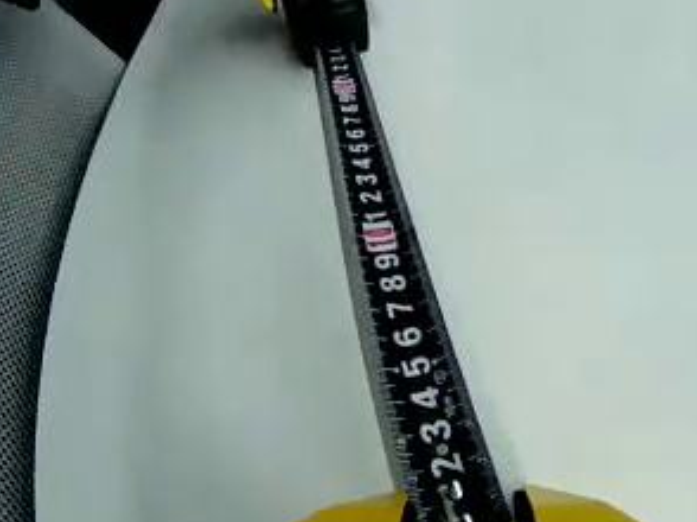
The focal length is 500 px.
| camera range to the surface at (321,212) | 20.2 centimeters. |
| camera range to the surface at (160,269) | 21.1 centimeters. |
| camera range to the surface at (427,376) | 13.5 centimeters. |
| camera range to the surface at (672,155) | 17.0 centimeters. |
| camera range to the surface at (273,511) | 13.7 centimeters. |
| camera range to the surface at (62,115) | 31.3 centimeters. |
